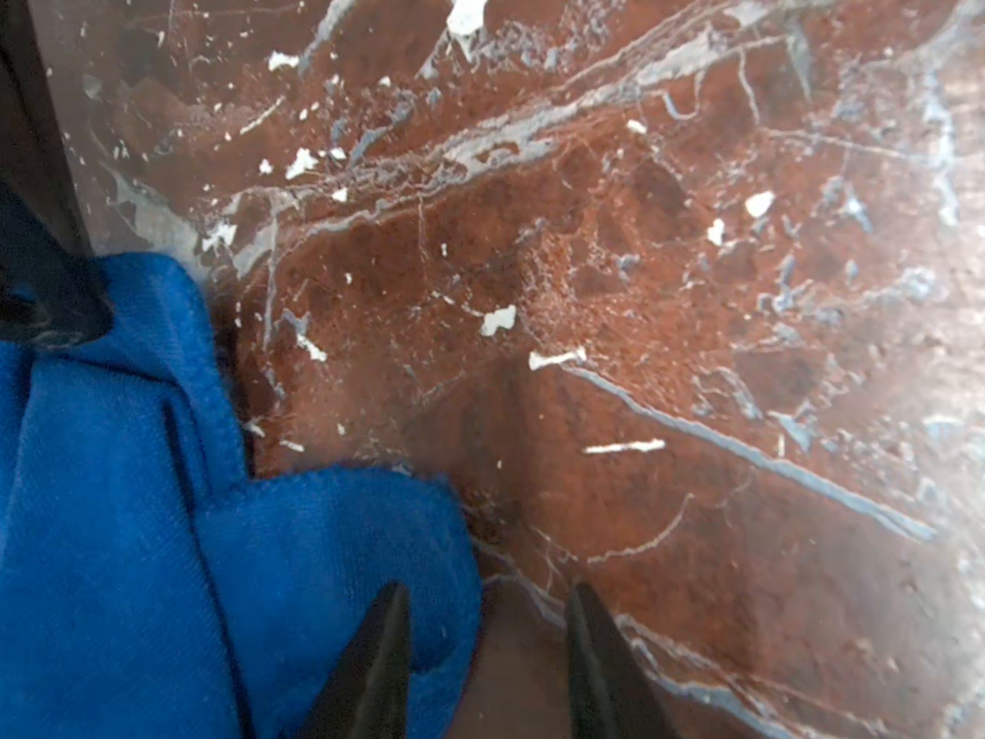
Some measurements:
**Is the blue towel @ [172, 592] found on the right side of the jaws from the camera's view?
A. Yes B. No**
B

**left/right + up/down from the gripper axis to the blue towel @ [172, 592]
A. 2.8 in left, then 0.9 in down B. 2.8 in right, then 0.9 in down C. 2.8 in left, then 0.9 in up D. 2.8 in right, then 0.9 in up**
A

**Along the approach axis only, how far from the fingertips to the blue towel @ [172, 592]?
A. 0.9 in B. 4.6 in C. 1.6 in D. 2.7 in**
A

